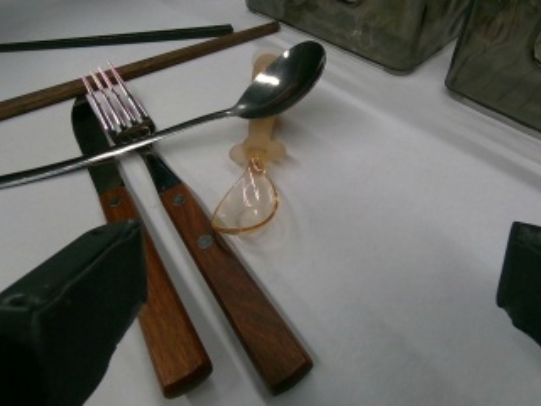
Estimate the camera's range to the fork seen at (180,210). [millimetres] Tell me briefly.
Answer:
From the viewpoint of this photo, the fork seen at (180,210) is 159mm away.
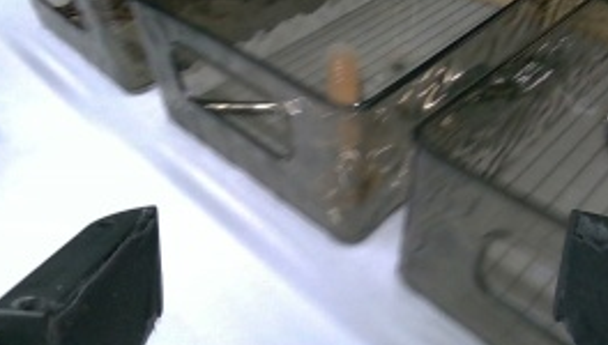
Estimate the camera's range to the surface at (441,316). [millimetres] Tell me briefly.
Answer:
From the viewpoint of this photo, the surface at (441,316) is 193mm away.
